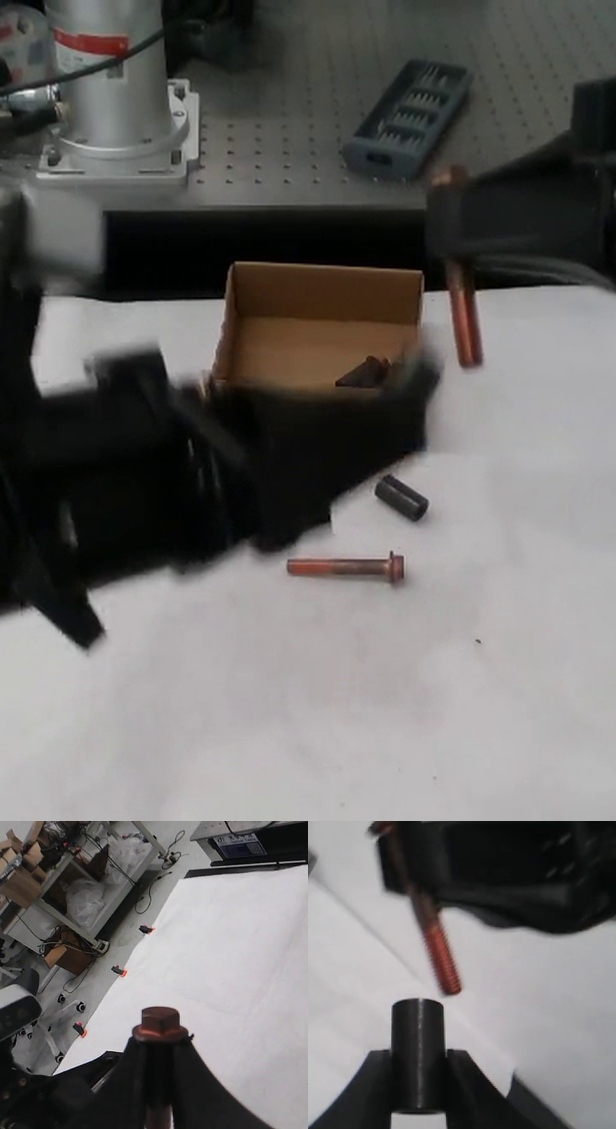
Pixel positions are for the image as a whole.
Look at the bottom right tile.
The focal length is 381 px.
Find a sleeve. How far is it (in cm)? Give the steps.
Position in the image: (418, 1027)
Edges: (418, 998), (418, 1113)
Span in the image = 1113 - 998 = 115 px
Physical span ≈ 3.4 cm
Distance from the camera = focal length * physical span / span in the image = 381 * 3.4 / 115 = 11.3 cm
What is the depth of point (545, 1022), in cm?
69.2
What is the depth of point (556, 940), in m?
0.654
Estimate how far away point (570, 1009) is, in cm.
66.6
